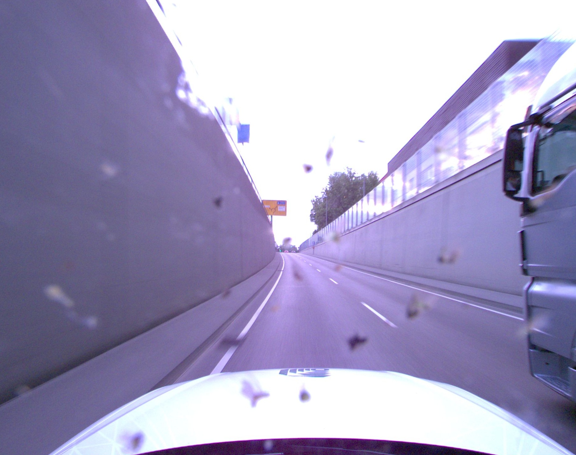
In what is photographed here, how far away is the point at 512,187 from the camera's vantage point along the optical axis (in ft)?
9.88

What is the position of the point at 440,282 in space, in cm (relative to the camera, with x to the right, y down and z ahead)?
(732, 261, 1409)

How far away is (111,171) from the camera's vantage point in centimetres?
458

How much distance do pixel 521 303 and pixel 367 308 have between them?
563 cm

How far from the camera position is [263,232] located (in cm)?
2582

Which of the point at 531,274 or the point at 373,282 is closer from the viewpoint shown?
the point at 531,274

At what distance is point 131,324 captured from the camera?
4846 millimetres

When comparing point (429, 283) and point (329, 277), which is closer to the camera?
point (429, 283)

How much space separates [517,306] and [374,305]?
6357mm

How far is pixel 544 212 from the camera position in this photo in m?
2.71

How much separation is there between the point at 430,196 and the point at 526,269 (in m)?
14.5

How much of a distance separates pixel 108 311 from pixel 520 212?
5.13 meters

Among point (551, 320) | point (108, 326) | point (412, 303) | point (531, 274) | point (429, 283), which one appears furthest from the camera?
point (429, 283)

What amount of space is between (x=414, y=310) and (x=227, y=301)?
524 cm

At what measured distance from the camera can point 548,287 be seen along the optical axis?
260 centimetres

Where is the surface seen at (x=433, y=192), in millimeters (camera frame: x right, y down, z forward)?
(7711, -1777, 15970)

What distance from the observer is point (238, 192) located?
45.8 ft

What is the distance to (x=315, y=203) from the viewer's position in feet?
257

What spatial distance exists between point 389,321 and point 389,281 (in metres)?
10.8

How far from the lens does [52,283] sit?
3389 millimetres

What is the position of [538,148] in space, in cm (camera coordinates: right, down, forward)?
(235, -72, 282)

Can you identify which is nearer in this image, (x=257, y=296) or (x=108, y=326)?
(x=108, y=326)

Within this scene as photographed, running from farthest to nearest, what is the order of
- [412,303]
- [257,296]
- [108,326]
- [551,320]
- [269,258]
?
[269,258] > [257,296] > [412,303] > [108,326] > [551,320]
